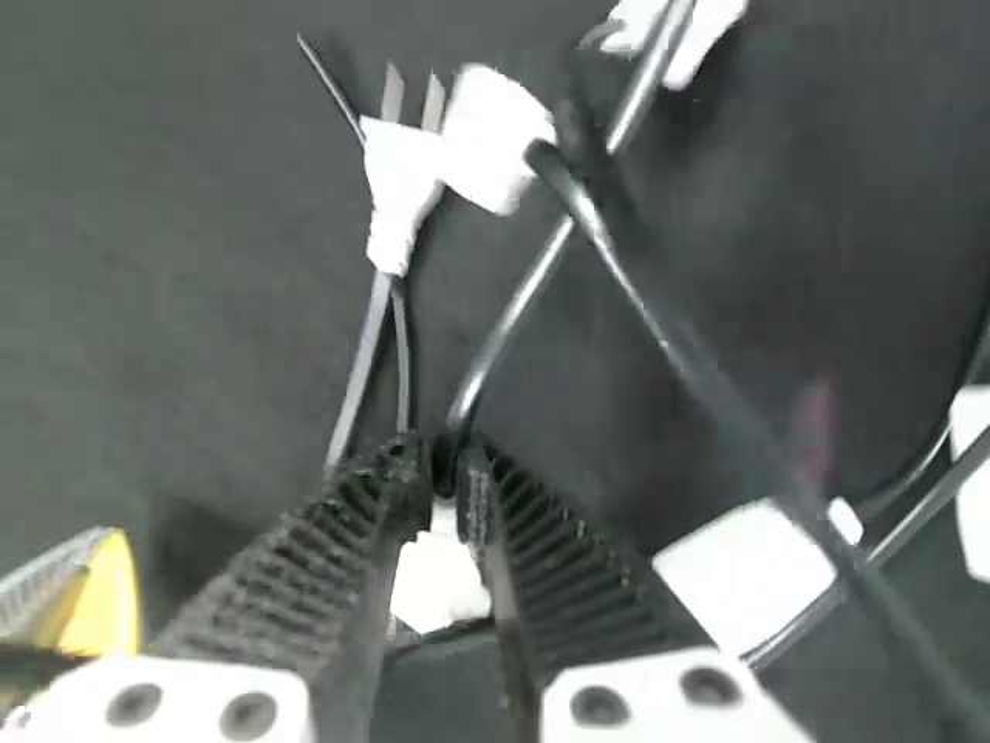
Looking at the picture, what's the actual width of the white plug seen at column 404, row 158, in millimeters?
20 mm.

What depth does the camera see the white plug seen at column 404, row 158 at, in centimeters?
20.5 cm.

